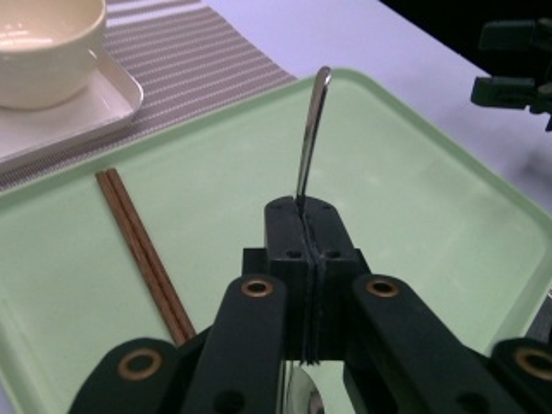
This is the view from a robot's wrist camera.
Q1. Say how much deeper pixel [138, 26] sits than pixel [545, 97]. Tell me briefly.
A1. I'd say 8.2 centimetres.

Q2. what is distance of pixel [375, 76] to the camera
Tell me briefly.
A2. Depth: 42.5 centimetres.

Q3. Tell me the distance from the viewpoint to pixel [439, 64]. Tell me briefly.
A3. Looks like 48.3 centimetres.

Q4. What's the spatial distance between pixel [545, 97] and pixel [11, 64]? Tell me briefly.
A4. Estimated: 36.3 centimetres.

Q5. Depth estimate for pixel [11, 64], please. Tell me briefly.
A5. It's about 21.1 centimetres away.

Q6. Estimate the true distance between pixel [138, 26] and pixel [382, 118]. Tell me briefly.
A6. Roughly 25.9 centimetres.

